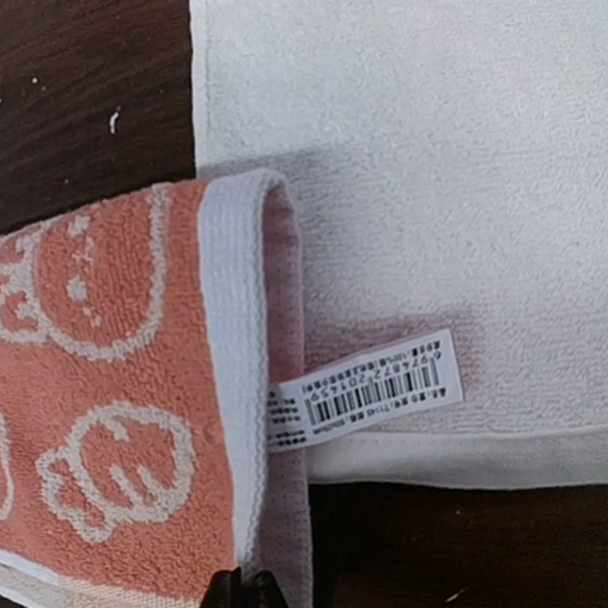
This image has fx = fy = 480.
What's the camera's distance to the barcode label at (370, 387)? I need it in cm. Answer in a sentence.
The depth of the barcode label at (370, 387) is 9.2 cm.
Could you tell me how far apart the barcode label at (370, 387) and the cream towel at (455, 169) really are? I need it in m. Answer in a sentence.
The segment joining the barcode label at (370, 387) and the cream towel at (455, 169) has a length of 0.049 m.
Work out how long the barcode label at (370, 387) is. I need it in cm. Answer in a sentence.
The longest side of the barcode label at (370, 387) is approximately 4.0 cm.
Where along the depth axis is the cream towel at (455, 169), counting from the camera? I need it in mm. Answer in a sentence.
The cream towel at (455, 169) has a depth from the camera of 90 mm.
